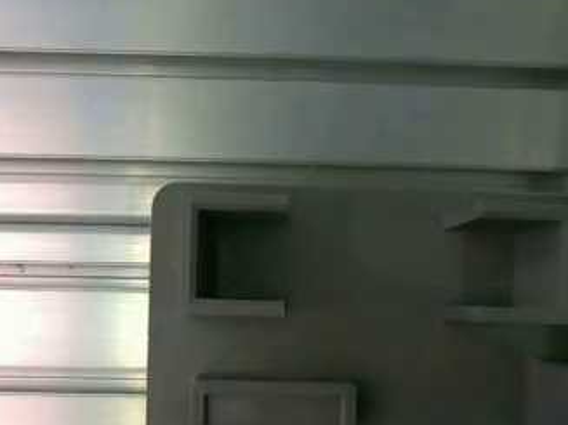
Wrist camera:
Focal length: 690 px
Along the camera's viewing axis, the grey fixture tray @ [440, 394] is 25 cm out.
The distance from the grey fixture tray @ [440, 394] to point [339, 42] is 14 cm.
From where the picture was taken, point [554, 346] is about 25 cm away.
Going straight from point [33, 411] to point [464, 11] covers 22 cm.
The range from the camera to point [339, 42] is 27 cm.
